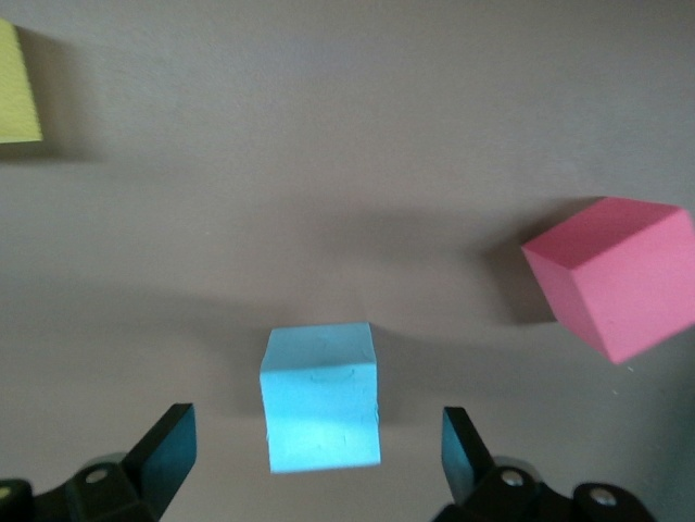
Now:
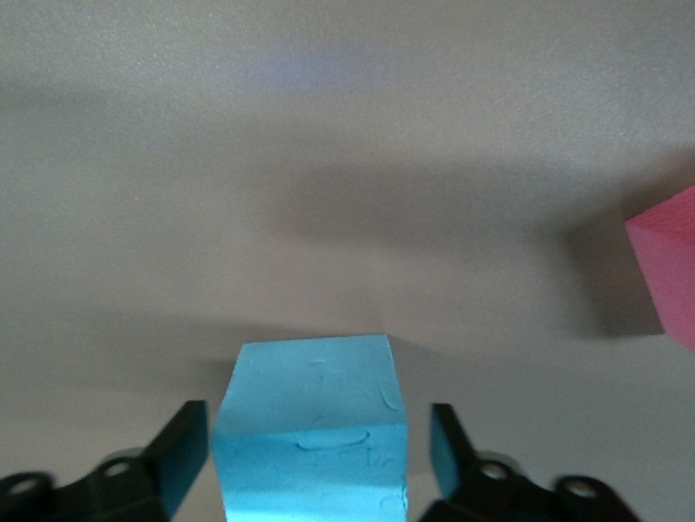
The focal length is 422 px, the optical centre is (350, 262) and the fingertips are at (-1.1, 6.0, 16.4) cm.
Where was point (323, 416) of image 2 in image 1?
[326, 361]
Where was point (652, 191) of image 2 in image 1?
[534, 227]
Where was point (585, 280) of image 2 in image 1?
[499, 284]
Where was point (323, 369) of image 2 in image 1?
[326, 340]
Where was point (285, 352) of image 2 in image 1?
[301, 333]
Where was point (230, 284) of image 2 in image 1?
[266, 288]
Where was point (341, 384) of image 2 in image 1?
[337, 346]
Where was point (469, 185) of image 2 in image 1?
[419, 223]
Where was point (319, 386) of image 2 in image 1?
[324, 348]
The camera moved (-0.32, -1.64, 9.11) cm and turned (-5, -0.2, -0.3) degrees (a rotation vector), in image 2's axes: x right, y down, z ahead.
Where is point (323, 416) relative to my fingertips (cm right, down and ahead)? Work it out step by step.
In image 1: (326, 361)
Lens distortion: small
Without the rotation = (326, 361) rotated by (5, 0.2, 0.3) degrees = (327, 323)
Parallax in y = 323 - 416 = -93 px
Pixels from centre = 323 - 262 = 61 px
Depth = (focal length * move down - pixels from centre * move ahead) / parallax = (422 * (-1.64) - 61 * 9.11) / (-93) = (-692.08 - 555.71) / (-93) = -1247.79 / (-93) = 13.4 cm
Right of the camera = (x - centre x) * depth / focal length = (323 - 350) * 13.4 / 422 = -0.9 cm
Down from the camera = (y - centre y) * depth / focal length = (416 - 262) * 13.4 / 422 = 4.9 cm
From the fingertips = (right, down, depth) - fingertips = (-0.9, 4.9, 13.4) - (-1.1, 6.0, 16.4) = (0.2, -1.1, -3.0) cm
Between the fingers? maybe
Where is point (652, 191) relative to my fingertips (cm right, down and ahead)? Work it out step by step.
In image 1: (534, 227)
Lens distortion: small
Without the rotation = (534, 227) rotated by (5, 0.2, 0.3) degrees = (538, 190)
Parallax in x = 538 - 652 = -114 px
Pixels from centre = 538 - 350 = 188 px
Depth = (focal length * move right - pixels from centre * move ahead) / parallax = (422 * (-0.32) - 188 * 9.11) / (-114) = (-135.04 - 1712.68) / (-114) = -1847.72 / (-114) = 16.2 cm
Right of the camera ~ 11.8 cm
Down from the camera ~ -2.7 cm
From the fingertips = (right, down, depth) - fingertips = (11.8, -2.7, 16.2) - (-1.1, 6.0, 16.4) = (12.9, -8.7, -0.2) cm
Between the fingers? no
